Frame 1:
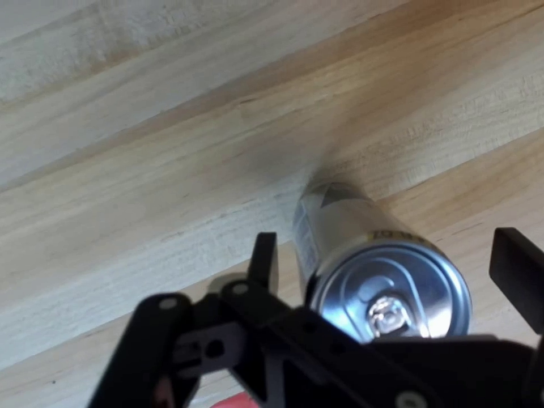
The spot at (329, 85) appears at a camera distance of twenty-four centimetres.
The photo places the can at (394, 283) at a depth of thirteen centimetres.
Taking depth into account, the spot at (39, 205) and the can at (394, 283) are twenty-two centimetres apart.
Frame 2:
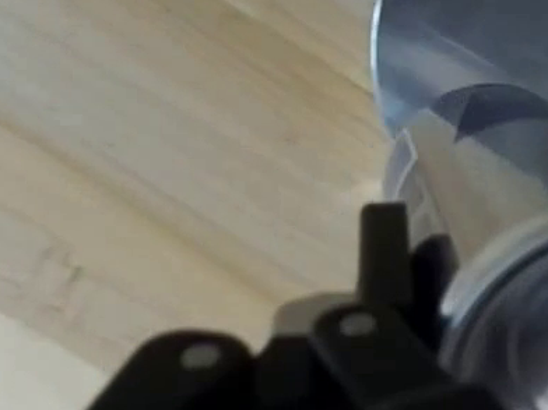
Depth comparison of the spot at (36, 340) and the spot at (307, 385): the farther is the spot at (36, 340).
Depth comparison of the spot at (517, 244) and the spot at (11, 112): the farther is the spot at (11, 112).
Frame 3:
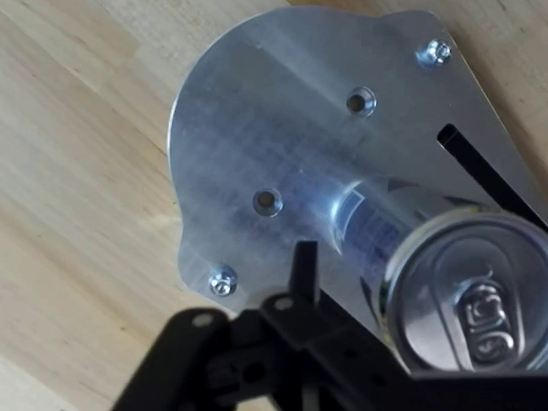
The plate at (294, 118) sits twenty-five centimetres from the camera.
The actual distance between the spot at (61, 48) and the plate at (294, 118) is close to twelve centimetres.
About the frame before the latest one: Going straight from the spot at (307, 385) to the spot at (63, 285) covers twenty-six centimetres.
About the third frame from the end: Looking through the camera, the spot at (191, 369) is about twelve centimetres away.
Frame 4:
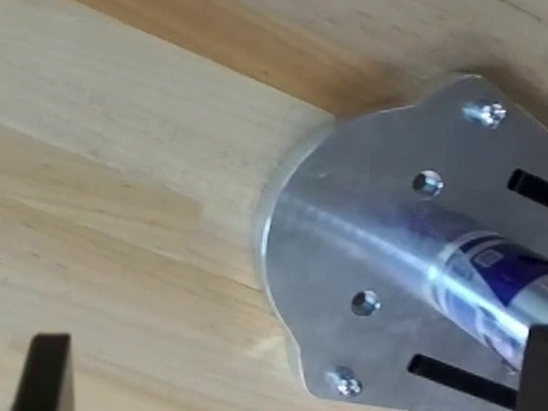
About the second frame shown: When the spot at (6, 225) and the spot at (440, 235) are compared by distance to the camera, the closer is the spot at (440, 235).
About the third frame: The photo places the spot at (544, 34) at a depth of twenty-seven centimetres.
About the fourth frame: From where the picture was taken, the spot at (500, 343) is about forty-one centimetres away.
